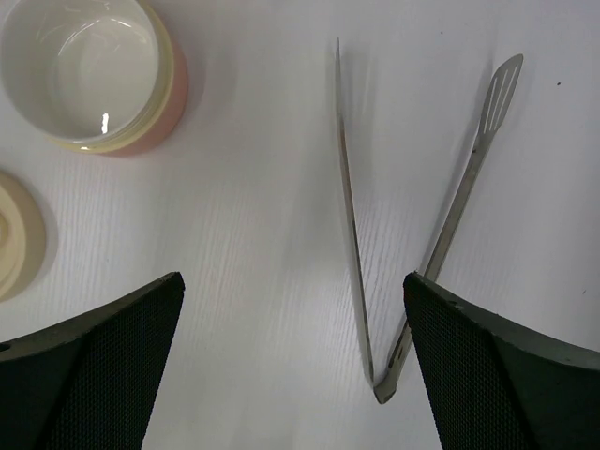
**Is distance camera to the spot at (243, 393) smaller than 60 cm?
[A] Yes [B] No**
A

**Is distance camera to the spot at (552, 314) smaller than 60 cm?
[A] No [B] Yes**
B

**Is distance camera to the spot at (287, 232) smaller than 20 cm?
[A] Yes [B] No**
B

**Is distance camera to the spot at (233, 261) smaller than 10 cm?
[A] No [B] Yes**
A

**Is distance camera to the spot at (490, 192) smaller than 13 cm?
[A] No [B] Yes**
A

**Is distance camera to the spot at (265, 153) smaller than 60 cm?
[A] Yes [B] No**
A

